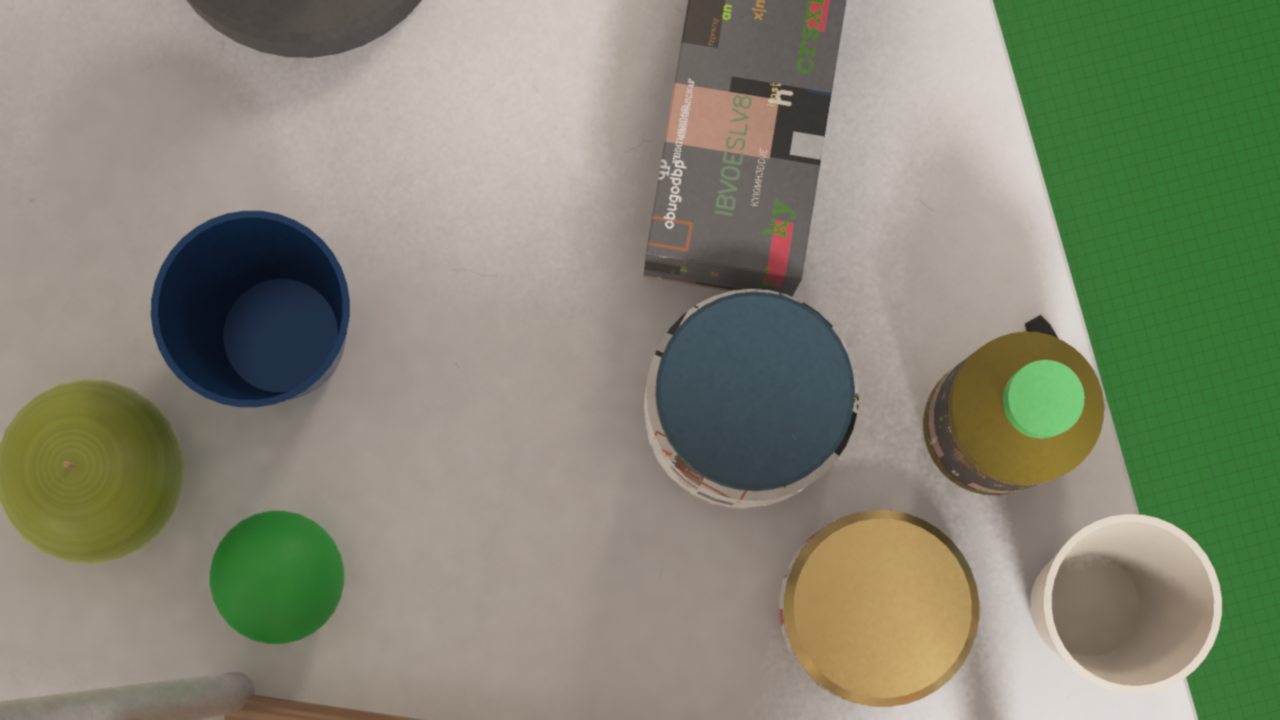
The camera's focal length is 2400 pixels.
Question: From the camera, how far is the ball at 276,577, in inches?
Answer: 39.8 inches

Question: Estimate the distance between the camera and the jar at 750,398. In inches, please.
Answer: 38.6 inches

Question: If I'm looking through this camera, how far away is the can at 879,608, in inches?
Answer: 40.7 inches

Question: Can you tell how far the cup at 251,309 is from the camera, in inches?
Answer: 42.4 inches

